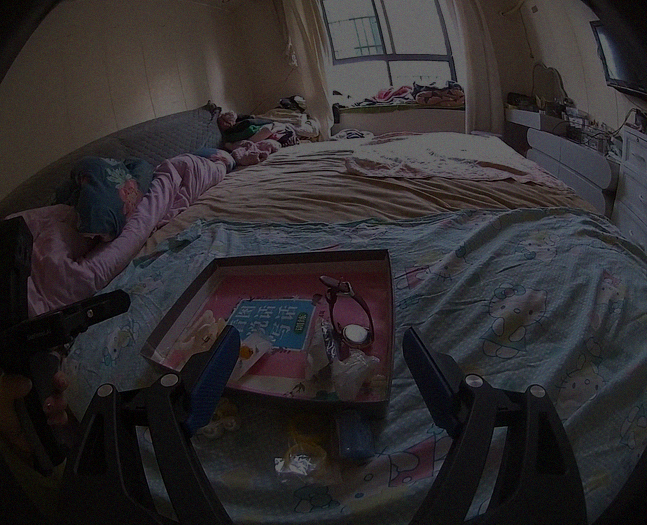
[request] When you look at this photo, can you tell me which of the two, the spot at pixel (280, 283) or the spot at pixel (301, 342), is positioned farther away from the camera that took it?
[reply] The spot at pixel (280, 283)
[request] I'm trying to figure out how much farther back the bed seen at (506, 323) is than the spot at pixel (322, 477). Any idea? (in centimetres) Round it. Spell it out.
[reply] Eight centimetres
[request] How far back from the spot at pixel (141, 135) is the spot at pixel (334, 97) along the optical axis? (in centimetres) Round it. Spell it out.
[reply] One hundred eighteen centimetres
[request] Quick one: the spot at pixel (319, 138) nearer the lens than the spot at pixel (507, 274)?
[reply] No
